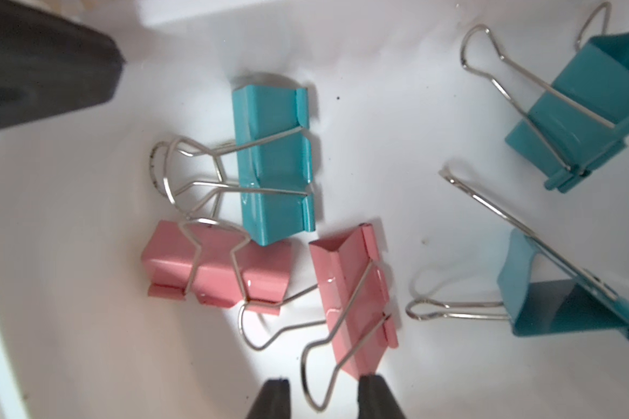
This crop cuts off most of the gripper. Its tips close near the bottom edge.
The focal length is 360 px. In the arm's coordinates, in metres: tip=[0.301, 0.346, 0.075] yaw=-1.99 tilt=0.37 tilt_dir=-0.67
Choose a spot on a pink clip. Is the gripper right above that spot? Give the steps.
Pink clip: pixel (353, 295)
Where the gripper would land: (307, 311)
Offset right in the image: about 0.017 m
Offset up in the image: about 0.011 m
Image right, in the arm's axes = (cos(yaw), sin(yaw)) = (cos(-1.99), sin(-1.99)) = (-0.407, -0.913)
Image up, in the arm's axes = (-sin(yaw), cos(yaw)) = (0.913, -0.407)
Move = offset right * image right + offset up * image up = 0.017 * (-0.407, -0.913) + 0.011 * (0.913, -0.407) = (0.003, -0.020) m
Target = tip + move = (0.301, 0.346) + (0.003, -0.020) = (0.304, 0.326) m
Length of the move = sqrt(0.003^2 + (-0.020)^2) = 0.02022 m
Lined up (within 0.02 m)? 0.02022 >= 0.02, so no
